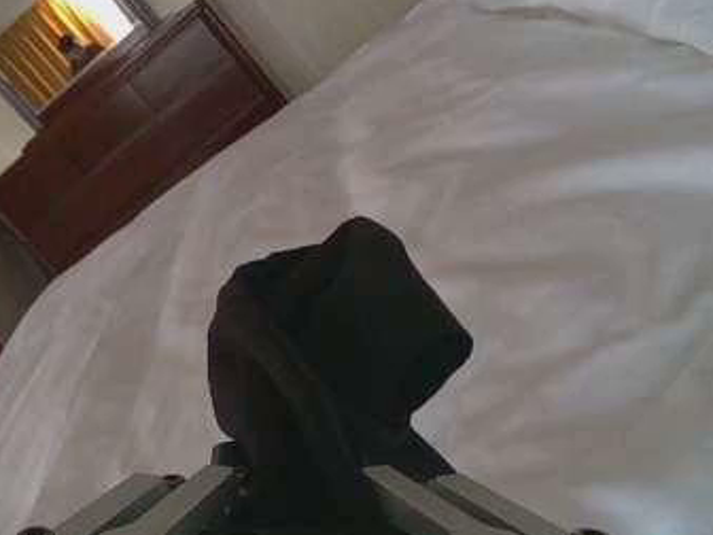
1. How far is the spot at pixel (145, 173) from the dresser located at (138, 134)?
14.9 cm.
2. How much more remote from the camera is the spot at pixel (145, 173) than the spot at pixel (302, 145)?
194.0 cm.
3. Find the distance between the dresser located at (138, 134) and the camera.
306.3 cm.
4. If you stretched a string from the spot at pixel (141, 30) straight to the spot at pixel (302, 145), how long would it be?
243.2 cm.
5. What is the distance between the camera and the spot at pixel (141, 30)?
332.6 cm.
